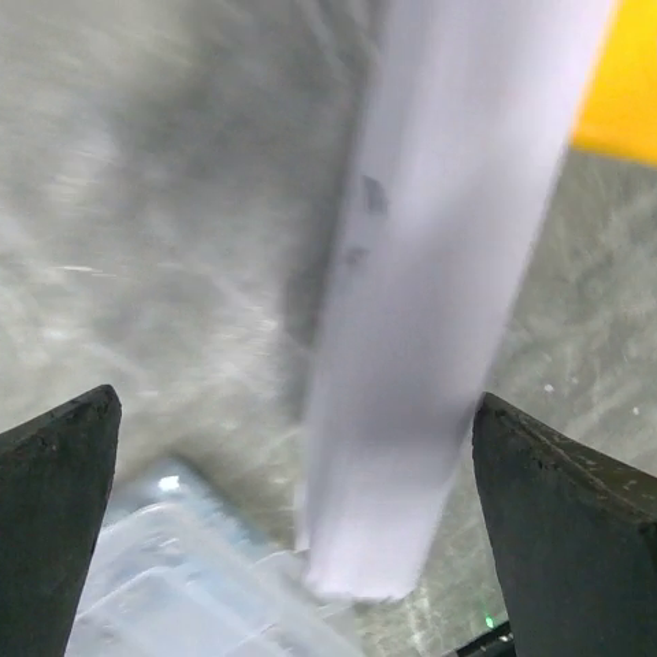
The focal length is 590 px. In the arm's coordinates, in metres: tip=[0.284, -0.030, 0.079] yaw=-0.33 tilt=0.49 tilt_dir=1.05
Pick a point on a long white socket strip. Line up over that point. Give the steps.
Long white socket strip: at (485, 60)
Spot straight below the gripper: (285, 310)
Offset right in the picture: about 0.032 m
Offset up in the picture: about 0.079 m
Picture right, in the arm's axes = (cos(yaw), sin(yaw)) = (cos(-0.33), sin(-0.33)) = (0.946, -0.324)
Picture up, in the arm's axes = (-sin(yaw), cos(yaw)) = (0.324, 0.946)
Move = offset right * picture right + offset up * picture up = 0.032 * (0.946, -0.324) + 0.079 * (0.324, 0.946) = (0.056, 0.064) m
New position = tip + move = (0.284, -0.030) + (0.056, 0.064) = (0.340, 0.034) m
Length of the move = sqrt(0.056^2 + 0.064^2) = 0.085 m
Lined up already (within 0.02 m)? 0.085 >= 0.02, so no
